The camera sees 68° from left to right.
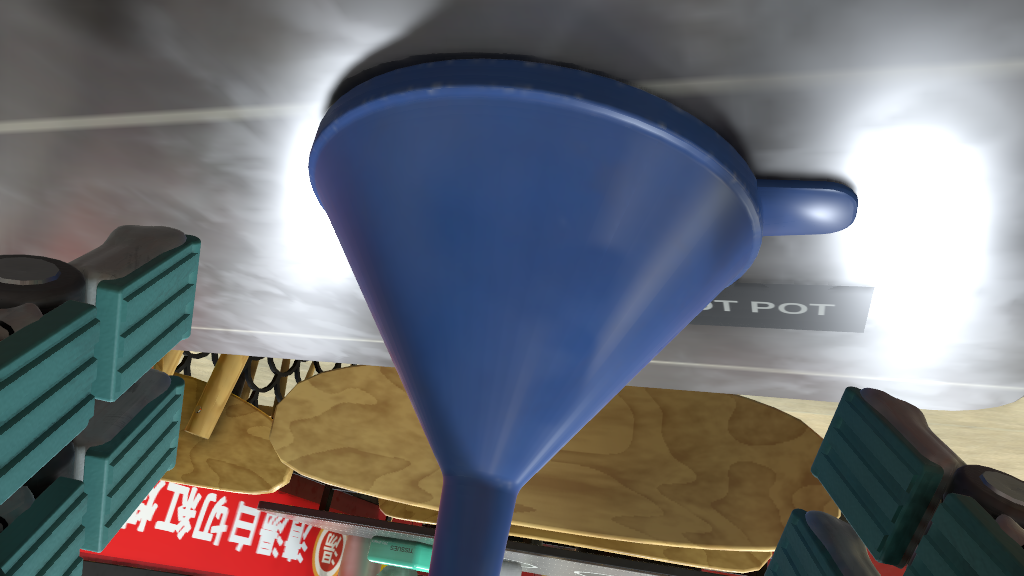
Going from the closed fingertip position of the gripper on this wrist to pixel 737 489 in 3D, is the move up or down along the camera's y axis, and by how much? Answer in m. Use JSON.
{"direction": "down", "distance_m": 0.133}

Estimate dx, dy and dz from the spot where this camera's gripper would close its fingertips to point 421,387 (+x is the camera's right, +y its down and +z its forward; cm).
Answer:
(-1.9, -0.4, 2.1)

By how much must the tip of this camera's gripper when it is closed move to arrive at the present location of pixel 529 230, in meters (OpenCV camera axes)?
(0.005, -0.037, 0.005)

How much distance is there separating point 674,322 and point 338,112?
0.291 ft

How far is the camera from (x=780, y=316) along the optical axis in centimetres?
23.5

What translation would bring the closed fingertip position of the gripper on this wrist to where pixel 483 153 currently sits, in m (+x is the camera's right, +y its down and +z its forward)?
(-0.004, -0.052, 0.003)

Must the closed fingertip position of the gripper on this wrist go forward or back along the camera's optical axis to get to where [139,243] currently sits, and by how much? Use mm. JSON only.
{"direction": "back", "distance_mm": 25}

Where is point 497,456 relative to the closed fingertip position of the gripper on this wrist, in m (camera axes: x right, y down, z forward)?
(-0.002, 0.010, 0.017)

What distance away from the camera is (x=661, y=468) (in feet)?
2.13

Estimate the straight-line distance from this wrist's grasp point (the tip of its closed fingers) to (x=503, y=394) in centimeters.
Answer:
1.4

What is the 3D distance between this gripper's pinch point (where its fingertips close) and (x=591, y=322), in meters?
0.03

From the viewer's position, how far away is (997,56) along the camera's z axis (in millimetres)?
126

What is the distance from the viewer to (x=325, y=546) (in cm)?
201.8

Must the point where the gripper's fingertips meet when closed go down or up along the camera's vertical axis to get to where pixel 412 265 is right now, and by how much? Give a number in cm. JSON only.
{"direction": "up", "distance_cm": 3.1}

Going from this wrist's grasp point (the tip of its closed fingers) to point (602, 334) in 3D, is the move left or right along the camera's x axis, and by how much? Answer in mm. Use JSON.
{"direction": "right", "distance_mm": 20}

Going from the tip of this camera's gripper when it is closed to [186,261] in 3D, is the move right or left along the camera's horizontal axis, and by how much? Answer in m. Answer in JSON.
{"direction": "left", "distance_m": 0.053}

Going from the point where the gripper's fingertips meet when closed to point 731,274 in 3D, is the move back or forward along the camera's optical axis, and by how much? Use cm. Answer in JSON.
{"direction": "forward", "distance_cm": 3.9}

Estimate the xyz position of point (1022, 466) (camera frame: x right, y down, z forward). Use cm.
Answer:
(198.9, 69.5, 297.0)

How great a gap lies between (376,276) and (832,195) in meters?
0.10

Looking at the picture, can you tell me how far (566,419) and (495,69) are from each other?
0.247 feet
